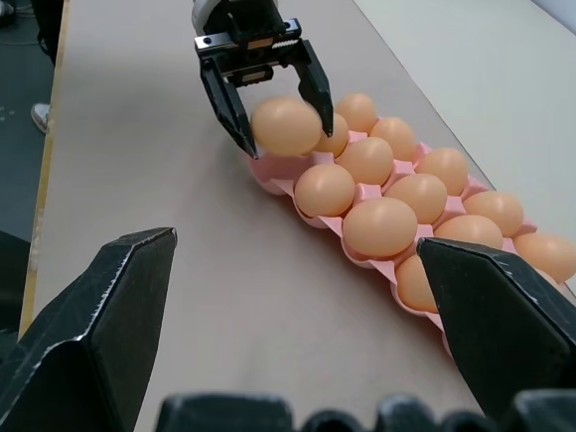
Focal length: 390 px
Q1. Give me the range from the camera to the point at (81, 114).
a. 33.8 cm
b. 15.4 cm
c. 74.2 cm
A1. a. 33.8 cm

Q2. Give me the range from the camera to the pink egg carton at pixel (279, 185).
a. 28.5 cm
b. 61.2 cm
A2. a. 28.5 cm

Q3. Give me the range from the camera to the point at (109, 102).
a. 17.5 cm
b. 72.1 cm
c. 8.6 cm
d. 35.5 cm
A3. d. 35.5 cm

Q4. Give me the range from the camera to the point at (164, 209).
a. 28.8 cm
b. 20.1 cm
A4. a. 28.8 cm

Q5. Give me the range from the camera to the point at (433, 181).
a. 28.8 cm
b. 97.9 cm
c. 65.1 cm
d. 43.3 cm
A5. a. 28.8 cm

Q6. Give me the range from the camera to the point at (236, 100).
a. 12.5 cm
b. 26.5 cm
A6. b. 26.5 cm

